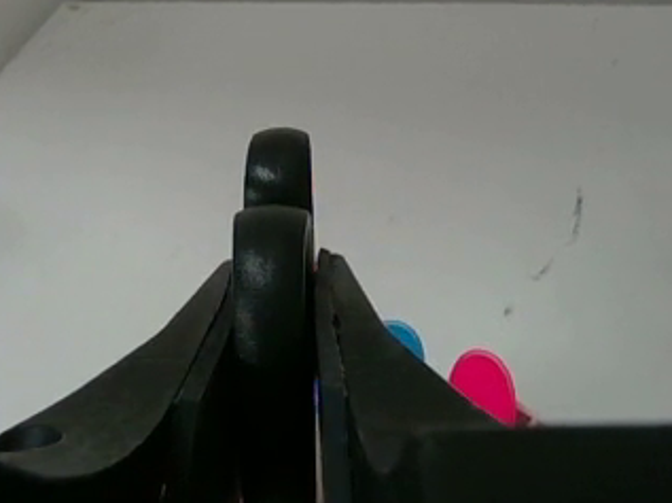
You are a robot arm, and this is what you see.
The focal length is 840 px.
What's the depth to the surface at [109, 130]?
about 26.9 in
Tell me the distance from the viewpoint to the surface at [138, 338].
about 19.0 in
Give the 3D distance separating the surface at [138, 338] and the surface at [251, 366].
about 15.3 in
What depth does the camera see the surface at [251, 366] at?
about 4.3 in
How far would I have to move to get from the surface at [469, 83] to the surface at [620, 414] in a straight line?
about 8.2 in
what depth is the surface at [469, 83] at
about 17.3 in
